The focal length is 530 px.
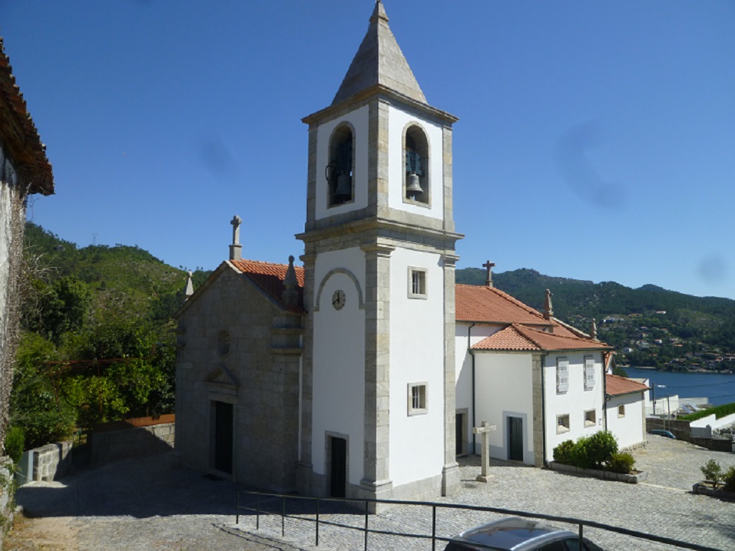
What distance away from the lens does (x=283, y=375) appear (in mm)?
15462

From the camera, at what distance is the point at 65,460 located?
18502mm

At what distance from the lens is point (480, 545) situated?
6243 millimetres

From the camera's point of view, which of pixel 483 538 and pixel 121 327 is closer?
pixel 483 538

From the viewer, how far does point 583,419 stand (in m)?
20.7

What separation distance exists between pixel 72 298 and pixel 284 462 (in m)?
29.4

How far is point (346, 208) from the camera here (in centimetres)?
1481

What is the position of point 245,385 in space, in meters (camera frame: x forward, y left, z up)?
(16.97, 3.94, -3.56)

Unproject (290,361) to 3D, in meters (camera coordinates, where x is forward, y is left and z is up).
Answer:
(15.53, 2.27, -2.53)

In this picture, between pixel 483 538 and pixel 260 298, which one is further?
pixel 260 298

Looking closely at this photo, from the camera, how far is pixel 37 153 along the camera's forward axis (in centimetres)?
813

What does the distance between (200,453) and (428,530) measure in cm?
1006

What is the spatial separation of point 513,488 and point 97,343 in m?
18.5

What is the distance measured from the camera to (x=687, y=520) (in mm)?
12665

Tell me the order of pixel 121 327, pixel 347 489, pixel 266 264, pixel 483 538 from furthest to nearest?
pixel 121 327, pixel 266 264, pixel 347 489, pixel 483 538

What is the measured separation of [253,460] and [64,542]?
5.78 meters

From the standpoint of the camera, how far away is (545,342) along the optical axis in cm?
1978

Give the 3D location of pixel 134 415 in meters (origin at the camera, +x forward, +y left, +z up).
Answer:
(23.28, 10.31, -6.21)

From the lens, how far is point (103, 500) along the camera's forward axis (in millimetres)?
15299

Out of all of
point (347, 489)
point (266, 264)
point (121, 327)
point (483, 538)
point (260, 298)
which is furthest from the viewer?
point (121, 327)

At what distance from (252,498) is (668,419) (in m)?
27.9

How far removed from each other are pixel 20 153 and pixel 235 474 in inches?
483
